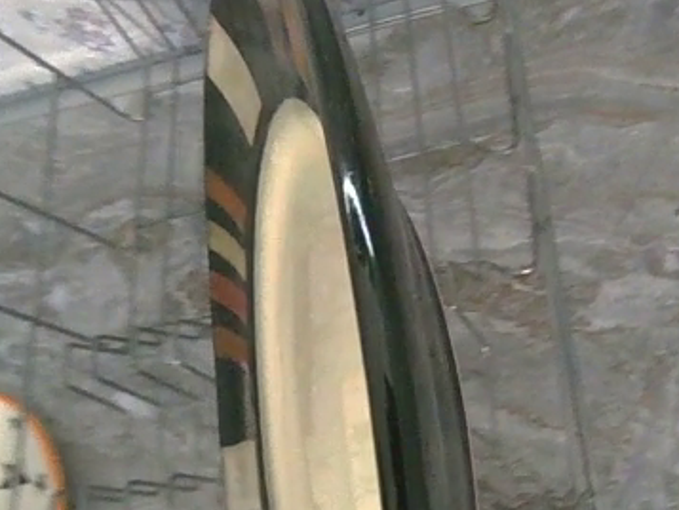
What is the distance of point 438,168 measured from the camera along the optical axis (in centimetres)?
47.8

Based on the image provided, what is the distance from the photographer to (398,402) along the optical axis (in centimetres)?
7.2

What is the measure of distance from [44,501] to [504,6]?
43.8cm

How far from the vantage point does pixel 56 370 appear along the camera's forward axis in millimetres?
531

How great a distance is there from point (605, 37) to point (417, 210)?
6.47 inches

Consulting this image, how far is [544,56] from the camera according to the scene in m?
0.482

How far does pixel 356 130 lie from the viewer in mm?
81

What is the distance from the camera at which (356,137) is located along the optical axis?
0.081 metres

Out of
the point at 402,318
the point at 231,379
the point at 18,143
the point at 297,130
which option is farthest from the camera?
the point at 18,143

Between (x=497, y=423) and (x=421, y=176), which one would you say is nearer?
(x=497, y=423)

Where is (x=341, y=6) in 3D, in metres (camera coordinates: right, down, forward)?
(0.003, -0.184, 0.571)

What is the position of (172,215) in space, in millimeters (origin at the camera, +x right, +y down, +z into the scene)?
(-117, -27, 547)

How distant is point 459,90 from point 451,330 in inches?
6.59

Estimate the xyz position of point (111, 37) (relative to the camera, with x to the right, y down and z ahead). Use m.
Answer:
(-0.175, -0.168, 0.614)

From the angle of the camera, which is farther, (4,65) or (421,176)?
(4,65)

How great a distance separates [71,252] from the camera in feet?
1.872

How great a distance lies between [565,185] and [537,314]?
0.273ft

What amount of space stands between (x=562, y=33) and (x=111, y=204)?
0.343m

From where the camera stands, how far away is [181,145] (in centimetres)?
57.1

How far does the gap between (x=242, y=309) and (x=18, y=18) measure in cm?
46.6

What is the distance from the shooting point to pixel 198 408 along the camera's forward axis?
47.5 cm

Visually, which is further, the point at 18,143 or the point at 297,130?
the point at 18,143

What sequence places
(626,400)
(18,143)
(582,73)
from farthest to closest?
1. (18,143)
2. (582,73)
3. (626,400)
